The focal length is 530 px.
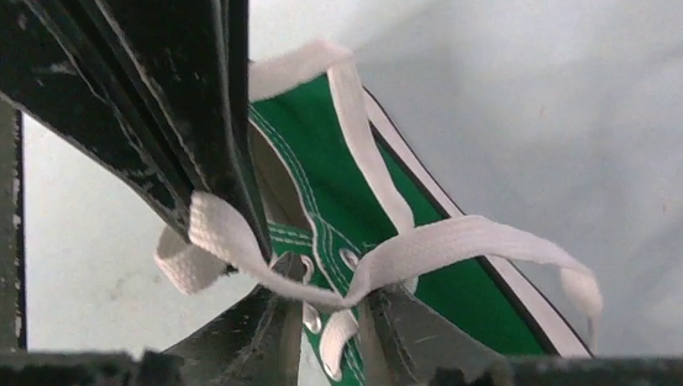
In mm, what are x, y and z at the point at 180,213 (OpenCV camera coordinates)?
(-31, 4, 101)

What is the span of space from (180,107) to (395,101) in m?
0.170

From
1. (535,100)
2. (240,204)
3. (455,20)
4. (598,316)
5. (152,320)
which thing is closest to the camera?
(240,204)

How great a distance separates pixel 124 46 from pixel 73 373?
5.2 cm

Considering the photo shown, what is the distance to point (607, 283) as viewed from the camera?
193mm

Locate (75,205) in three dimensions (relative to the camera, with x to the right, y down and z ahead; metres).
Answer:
(-0.183, 0.009, 0.361)

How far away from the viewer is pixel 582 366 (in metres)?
0.034

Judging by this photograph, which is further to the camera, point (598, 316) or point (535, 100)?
point (535, 100)

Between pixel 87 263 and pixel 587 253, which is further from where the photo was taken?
pixel 87 263

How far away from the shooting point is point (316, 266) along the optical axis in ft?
0.594

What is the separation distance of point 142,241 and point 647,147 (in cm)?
26.9

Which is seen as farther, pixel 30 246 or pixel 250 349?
pixel 30 246

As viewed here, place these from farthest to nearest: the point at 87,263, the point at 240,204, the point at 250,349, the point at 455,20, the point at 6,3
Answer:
the point at 87,263 > the point at 455,20 > the point at 240,204 > the point at 250,349 > the point at 6,3

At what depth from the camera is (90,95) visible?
78 millimetres

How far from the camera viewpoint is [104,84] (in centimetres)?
7.8

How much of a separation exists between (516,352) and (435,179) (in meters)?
0.080

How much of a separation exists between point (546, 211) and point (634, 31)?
0.073 metres

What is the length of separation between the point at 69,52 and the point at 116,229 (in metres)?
0.288

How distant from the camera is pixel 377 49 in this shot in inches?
9.91

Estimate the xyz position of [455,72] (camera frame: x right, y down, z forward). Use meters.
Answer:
(0.049, -0.052, 0.231)

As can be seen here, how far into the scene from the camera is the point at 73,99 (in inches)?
3.03

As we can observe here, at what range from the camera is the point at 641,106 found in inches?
7.61

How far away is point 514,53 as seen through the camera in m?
0.219
